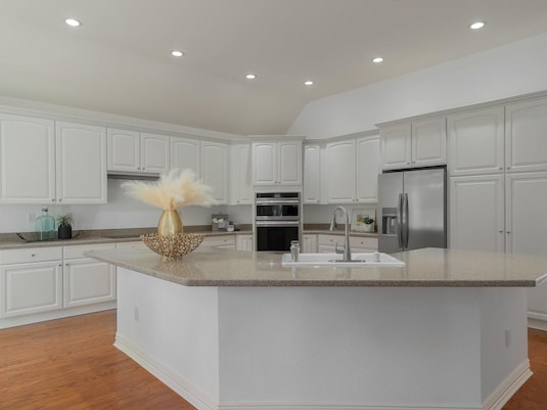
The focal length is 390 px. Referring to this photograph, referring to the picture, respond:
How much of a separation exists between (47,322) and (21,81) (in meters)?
2.62

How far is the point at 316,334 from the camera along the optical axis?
2.11 m

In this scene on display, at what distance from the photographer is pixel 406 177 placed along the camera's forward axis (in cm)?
447

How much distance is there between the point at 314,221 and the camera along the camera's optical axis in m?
6.28

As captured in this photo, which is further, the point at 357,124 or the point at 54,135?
the point at 357,124

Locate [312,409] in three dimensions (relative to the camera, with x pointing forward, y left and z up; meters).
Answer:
(2.09, -0.21, -1.12)

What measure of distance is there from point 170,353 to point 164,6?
2.73 m

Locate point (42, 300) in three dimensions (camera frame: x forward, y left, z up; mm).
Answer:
(4154, 2444, -1009)

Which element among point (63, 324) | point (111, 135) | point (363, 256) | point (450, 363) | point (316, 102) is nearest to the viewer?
point (450, 363)

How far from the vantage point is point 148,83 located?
4810 millimetres

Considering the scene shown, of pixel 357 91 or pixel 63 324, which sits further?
pixel 357 91

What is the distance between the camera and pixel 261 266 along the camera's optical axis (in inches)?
87.6

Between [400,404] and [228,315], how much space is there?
3.44 ft

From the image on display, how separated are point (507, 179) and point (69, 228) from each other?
4845 mm

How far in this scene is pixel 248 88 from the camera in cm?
538

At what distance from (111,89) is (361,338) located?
4.20 metres

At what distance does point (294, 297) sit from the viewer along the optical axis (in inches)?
83.7

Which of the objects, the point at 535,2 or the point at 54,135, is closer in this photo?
the point at 535,2

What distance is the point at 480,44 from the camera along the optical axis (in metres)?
4.09

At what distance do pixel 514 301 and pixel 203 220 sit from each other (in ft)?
15.2

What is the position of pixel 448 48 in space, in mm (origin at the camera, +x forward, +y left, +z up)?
(4187, -1920, 1715)

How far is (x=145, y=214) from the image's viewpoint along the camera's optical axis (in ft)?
18.3

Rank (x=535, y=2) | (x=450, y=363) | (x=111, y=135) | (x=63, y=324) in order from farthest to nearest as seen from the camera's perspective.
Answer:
(x=111, y=135) → (x=63, y=324) → (x=535, y=2) → (x=450, y=363)
